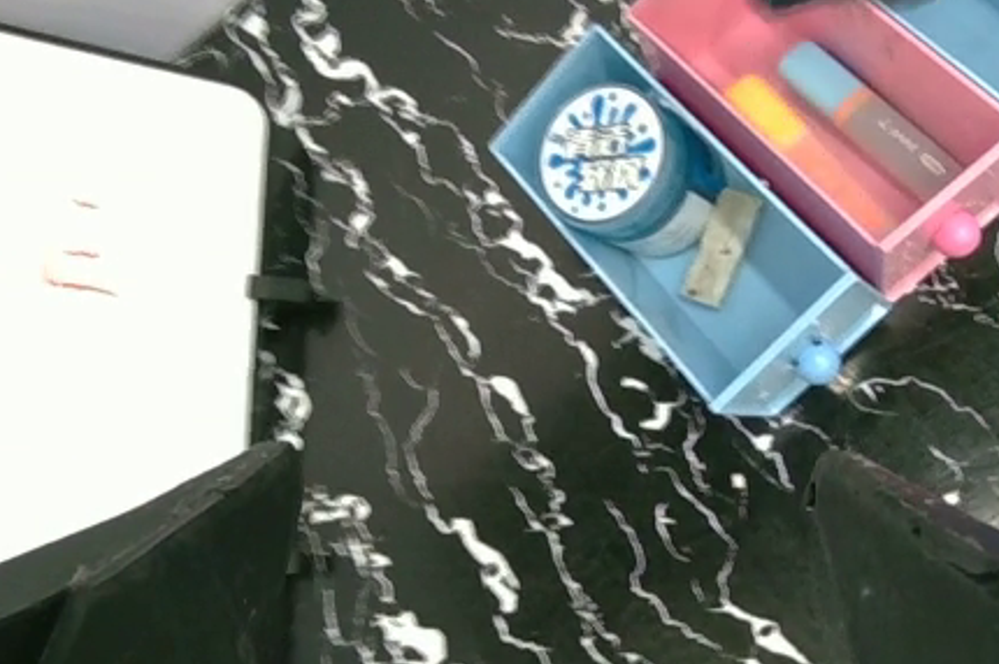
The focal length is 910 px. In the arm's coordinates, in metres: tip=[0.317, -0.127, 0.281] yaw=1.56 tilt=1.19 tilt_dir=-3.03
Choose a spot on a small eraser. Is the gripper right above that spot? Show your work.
Small eraser: at (737, 210)
Going straight down, the gripper lands at: (737, 571)
Offset right in the image ≈ 0.009 m
Offset up in the image ≈ 0.165 m
Image right, in the arm's axes = (cos(yaw), sin(yaw)) = (cos(1.56), sin(1.56)) = (0.011, 1.000)
Image up, in the arm's axes = (-sin(yaw), cos(yaw)) = (-1.000, 0.011)
Move = offset right × image right + offset up × image up = 0.009 × (0.011, 1.000) + 0.165 × (-1.000, 0.011) = (-0.165, 0.011) m
Target = tip + move = (0.317, -0.127) + (-0.165, 0.011) = (0.152, -0.116) m
Length of the move = √((-0.165)² + 0.011²) = 0.165 m
Lined up (within 0.02 m)? 0.165 ≥ 0.02, so no
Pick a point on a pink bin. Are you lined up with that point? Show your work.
Pink bin: at (707, 35)
Going straight down, the gripper lands at: (737, 571)
Offset right in the image ≈ -0.002 m
Offset up in the image ≈ 0.265 m
Image right, in the arm's axes = (cos(yaw), sin(yaw)) = (cos(1.56), sin(1.56)) = (0.011, 1.000)
Image up, in the arm's axes = (-sin(yaw), cos(yaw)) = (-1.000, 0.011)
Move = offset right × image right + offset up × image up = -0.002 × (0.011, 1.000) + 0.265 × (-1.000, 0.011) = (-0.265, 0.001) m
Target = tip + move = (0.317, -0.127) + (-0.265, 0.001) = (0.052, -0.126) m
Length of the move = √((-0.265)² + 0.001²) = 0.265 m
Lined up (within 0.02 m)? 0.265 ≥ 0.02, so no
